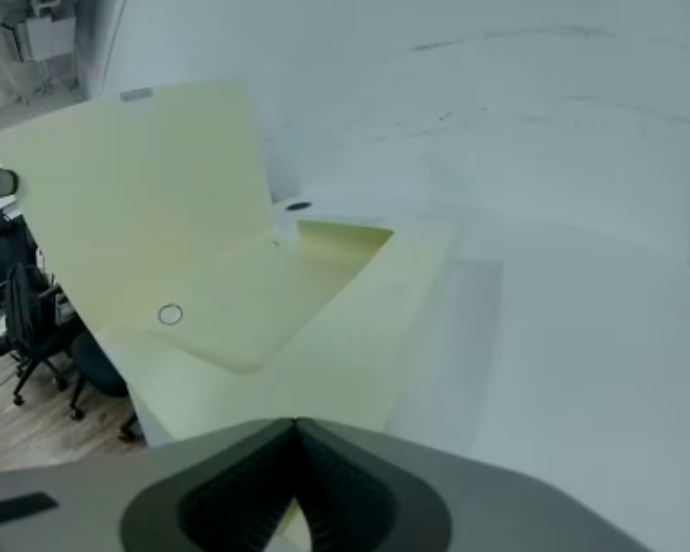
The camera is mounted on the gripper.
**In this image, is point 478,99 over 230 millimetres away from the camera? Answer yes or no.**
Yes.

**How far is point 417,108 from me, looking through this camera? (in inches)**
From the lens, point 417,108 is about 19.5 inches away.

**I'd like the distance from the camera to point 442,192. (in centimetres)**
The distance from the camera to point 442,192 is 54.7 centimetres.

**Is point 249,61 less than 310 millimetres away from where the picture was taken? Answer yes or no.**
No.

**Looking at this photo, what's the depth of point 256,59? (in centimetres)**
The z-distance from the camera to point 256,59 is 67.6 centimetres.

